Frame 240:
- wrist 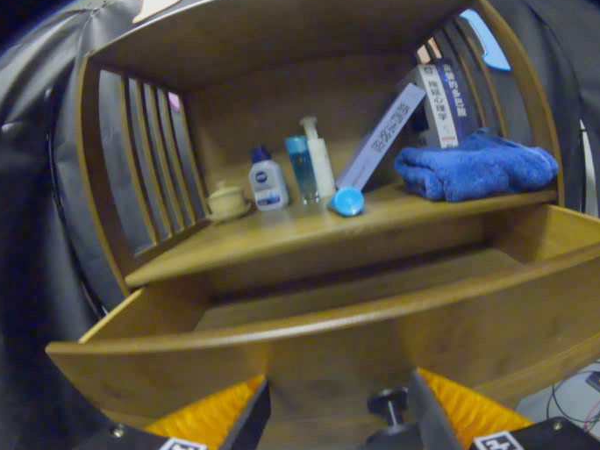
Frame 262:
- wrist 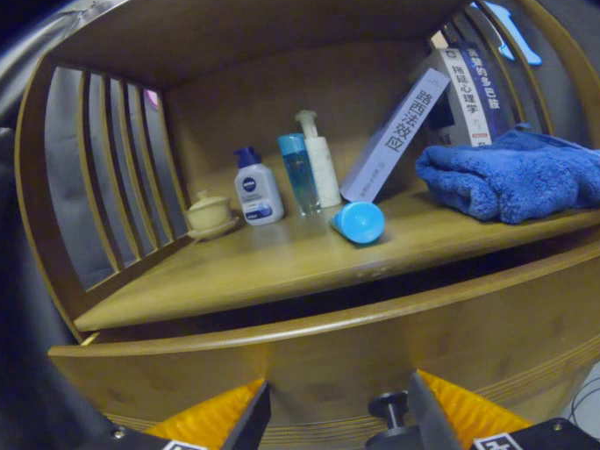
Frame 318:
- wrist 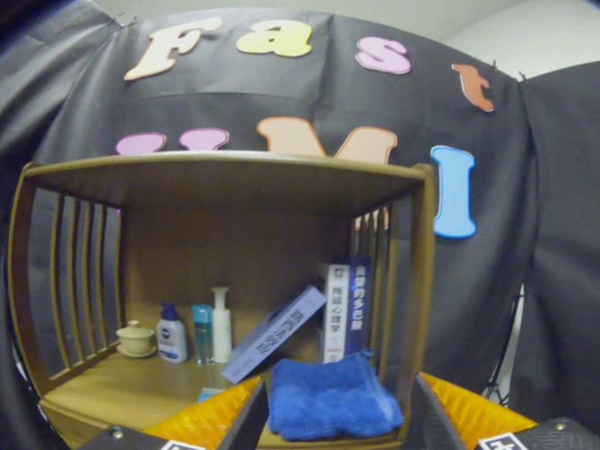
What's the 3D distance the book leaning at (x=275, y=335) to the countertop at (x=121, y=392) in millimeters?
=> 315 millimeters
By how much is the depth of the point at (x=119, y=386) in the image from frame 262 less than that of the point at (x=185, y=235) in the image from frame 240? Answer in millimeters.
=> 349 millimeters
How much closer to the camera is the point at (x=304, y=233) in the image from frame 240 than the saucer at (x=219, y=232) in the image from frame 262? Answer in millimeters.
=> 166 millimeters
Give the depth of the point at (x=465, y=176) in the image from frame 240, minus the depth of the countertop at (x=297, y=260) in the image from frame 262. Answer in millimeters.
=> 48 millimeters
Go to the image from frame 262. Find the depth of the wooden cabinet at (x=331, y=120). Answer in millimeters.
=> 510 millimeters
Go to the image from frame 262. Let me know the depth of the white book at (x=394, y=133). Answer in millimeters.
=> 338 millimeters
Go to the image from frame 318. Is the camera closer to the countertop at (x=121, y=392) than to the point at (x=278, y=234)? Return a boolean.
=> true
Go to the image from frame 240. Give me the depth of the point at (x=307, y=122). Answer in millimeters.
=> 554 millimeters
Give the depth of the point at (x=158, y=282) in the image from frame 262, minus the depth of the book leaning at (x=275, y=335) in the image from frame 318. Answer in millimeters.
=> -183 millimeters
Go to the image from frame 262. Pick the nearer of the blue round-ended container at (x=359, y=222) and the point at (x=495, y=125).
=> the blue round-ended container at (x=359, y=222)
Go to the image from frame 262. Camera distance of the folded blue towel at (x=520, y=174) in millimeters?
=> 160 millimeters
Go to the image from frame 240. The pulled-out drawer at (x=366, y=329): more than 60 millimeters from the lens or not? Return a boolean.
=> true
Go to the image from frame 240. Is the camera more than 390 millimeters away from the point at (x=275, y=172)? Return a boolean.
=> true
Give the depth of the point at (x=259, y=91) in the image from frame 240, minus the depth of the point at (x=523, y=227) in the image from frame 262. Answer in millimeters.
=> 439 millimeters
